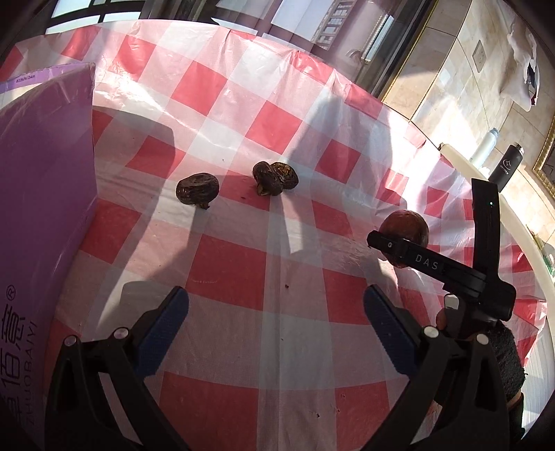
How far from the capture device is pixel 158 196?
175mm

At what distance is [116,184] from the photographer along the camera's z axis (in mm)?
161

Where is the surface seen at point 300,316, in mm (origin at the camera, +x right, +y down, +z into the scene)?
(18, 66, 151)

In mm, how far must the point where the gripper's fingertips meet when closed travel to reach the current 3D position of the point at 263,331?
35

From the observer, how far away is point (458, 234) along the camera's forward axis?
0.298 meters

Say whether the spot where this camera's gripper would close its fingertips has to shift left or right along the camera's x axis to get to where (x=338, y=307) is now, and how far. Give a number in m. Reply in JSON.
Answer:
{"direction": "right", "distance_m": 0.053}

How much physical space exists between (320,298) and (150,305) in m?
0.131

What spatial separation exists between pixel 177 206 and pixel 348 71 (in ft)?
6.516

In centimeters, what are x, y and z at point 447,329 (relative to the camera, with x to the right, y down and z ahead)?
(15.5, 9.1, 13.0)

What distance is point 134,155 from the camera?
196mm

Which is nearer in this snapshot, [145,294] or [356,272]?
[145,294]

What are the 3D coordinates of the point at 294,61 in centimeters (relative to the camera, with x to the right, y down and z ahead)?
(2.1, -19.7, 19.6)

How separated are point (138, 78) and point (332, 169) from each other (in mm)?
299

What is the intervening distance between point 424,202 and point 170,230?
39.9 centimetres

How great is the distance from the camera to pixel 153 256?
0.445 feet

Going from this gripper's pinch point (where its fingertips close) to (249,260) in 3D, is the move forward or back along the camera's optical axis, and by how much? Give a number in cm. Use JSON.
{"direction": "forward", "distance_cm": 3.9}

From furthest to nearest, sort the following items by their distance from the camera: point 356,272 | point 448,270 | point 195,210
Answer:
point 356,272, point 195,210, point 448,270

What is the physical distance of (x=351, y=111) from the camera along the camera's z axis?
245 mm

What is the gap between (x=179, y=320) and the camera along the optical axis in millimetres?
92

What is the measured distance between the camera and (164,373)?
8.7cm

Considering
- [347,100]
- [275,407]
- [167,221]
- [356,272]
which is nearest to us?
[275,407]

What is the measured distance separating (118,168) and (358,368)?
29.5cm

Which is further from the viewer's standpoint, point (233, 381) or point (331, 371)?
point (331, 371)

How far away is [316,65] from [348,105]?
0.229 ft

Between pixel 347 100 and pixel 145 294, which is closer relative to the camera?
pixel 145 294

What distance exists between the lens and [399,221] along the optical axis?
204 mm

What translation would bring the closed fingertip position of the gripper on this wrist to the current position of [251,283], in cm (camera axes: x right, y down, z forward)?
(-1.9, 0.6, 2.5)
